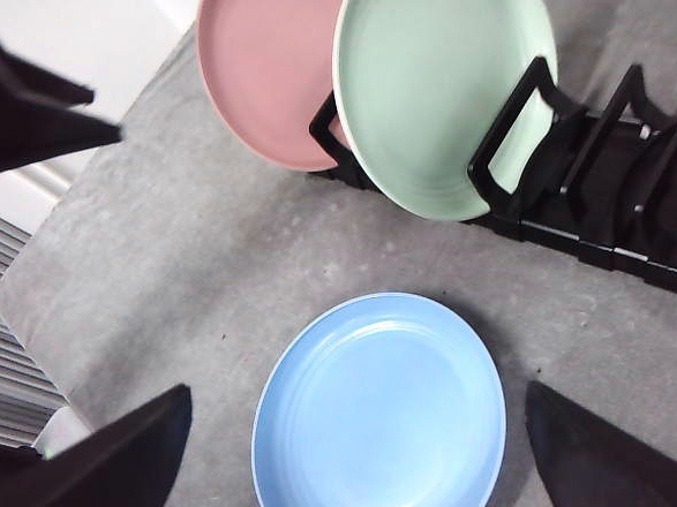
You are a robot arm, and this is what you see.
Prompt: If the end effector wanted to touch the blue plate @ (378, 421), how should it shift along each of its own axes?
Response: Right by 1.4 cm / down by 16.9 cm / forward by 21.6 cm.

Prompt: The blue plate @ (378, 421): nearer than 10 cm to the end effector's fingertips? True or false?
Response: False.

